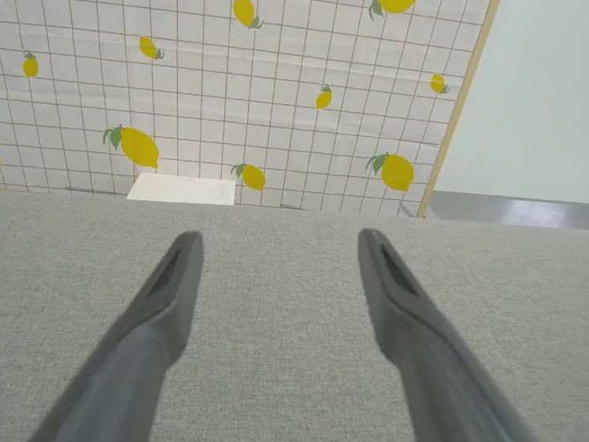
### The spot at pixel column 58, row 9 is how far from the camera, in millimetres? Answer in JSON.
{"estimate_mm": 688}

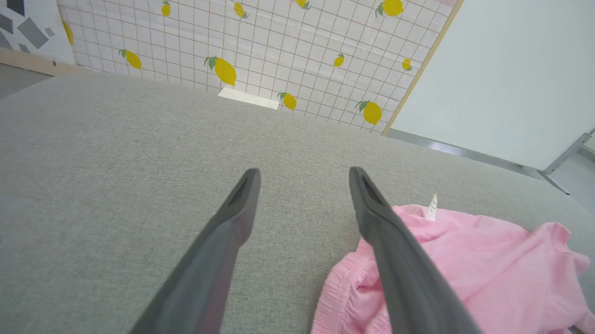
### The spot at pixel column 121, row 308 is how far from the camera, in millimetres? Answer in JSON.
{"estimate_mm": 139}

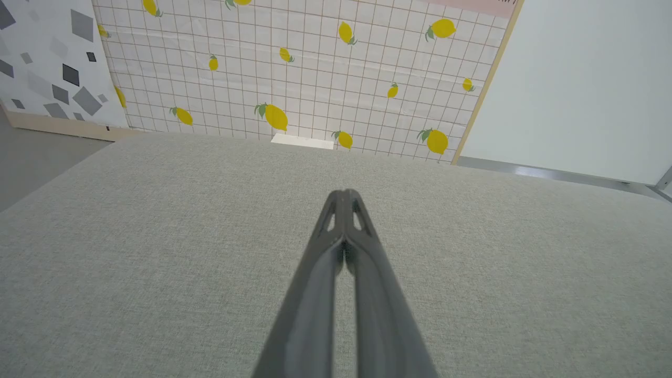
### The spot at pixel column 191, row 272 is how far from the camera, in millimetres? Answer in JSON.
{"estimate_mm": 214}

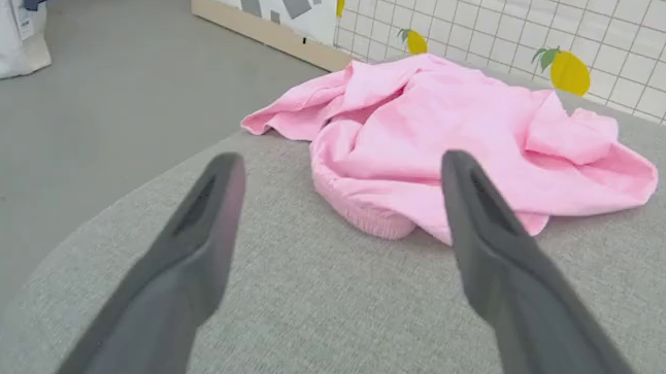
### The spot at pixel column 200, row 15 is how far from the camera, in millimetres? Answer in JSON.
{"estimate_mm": 1596}

